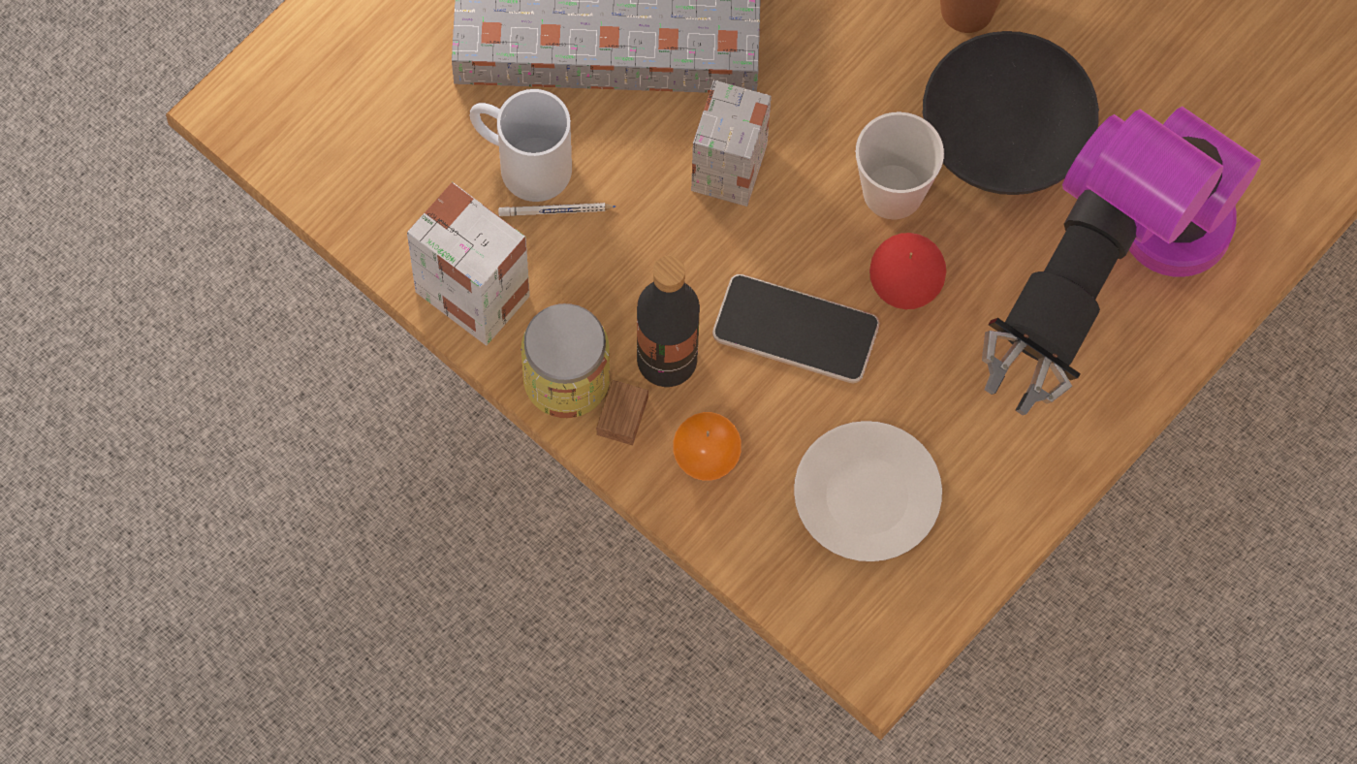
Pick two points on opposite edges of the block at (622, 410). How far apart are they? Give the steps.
Real size: about 5.7 cm
Edge pixels: (613, 439), (631, 385)
Size in pixels = sqrt((631 - 613)^2 + (439 - 385)^2) = 57 px
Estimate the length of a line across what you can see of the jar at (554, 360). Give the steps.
Real size: about 8.4 cm
Edge pixels: (521, 360), (609, 360)
Size in pixels = 609 - 521 = 88 px
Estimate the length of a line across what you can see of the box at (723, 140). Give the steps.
Real size: about 7.1 cm
Edge pixels: (695, 133), (764, 152)
Size in pixels = sqrt((764 - 695)^2 + (152 - 133)^2) = 72 px
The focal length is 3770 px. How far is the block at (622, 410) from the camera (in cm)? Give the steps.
Distance from the camera = focal length * real size / size in pixels = 3770 * 5.7 / 57 = 377.0 cm
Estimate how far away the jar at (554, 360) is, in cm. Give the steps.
Distance from the camera = focal length * real size / size in pixels = 3770 * 8.4 / 88 = 359.9 cm
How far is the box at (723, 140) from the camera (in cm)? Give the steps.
Distance from the camera = focal length * real size / size in pixels = 3770 * 7.1 / 72 = 371.8 cm
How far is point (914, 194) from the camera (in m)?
3.698
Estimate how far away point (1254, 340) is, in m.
4.409
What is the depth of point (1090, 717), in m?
4.247
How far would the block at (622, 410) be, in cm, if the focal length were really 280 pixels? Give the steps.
Distance from the camera = focal length * real size / size in pixels = 280 * 5.7 / 57 = 28.0 cm
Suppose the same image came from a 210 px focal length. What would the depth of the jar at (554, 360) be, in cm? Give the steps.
Distance from the camera = focal length * real size / size in pixels = 210 * 8.4 / 88 = 20.0 cm
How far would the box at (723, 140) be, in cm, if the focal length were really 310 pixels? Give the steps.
Distance from the camera = focal length * real size / size in pixels = 310 * 7.1 / 72 = 30.6 cm
